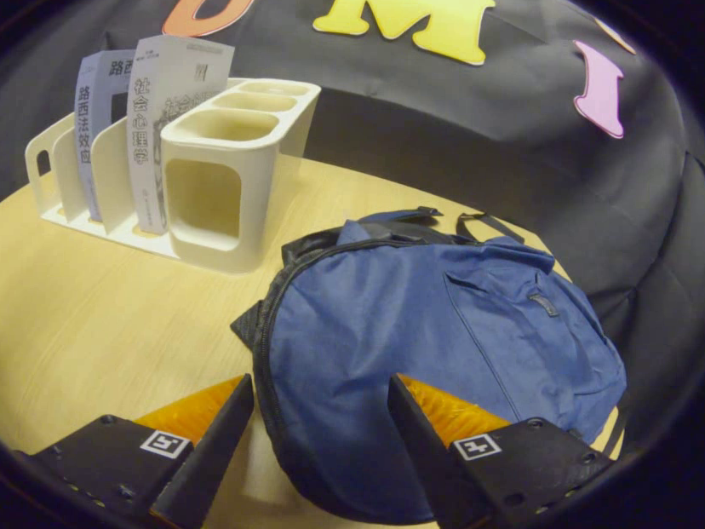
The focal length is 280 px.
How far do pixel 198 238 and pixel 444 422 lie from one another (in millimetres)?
293

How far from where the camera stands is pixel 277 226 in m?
0.347

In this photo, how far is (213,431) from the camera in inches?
3.02

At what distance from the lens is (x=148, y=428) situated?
0.059m

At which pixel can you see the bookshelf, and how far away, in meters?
(220, 197), 0.249 meters

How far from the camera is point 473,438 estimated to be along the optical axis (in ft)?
0.226

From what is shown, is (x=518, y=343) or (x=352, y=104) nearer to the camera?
(x=518, y=343)

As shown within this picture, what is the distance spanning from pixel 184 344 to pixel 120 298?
4.09 inches

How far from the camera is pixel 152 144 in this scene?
0.207 meters

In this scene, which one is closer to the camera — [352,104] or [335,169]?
[352,104]

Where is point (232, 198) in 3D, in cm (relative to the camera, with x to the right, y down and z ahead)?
(-11.3, -7.5, 24.7)

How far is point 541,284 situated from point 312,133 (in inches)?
21.84

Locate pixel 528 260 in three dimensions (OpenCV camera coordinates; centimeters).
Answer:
(25.3, -1.2, 34.6)

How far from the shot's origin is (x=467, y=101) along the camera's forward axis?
452 mm

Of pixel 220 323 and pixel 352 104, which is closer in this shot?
pixel 220 323

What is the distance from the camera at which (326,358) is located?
7.34 inches

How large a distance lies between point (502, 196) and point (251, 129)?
0.578 m

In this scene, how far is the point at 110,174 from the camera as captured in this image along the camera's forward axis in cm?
22.2

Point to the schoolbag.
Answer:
(425, 350)
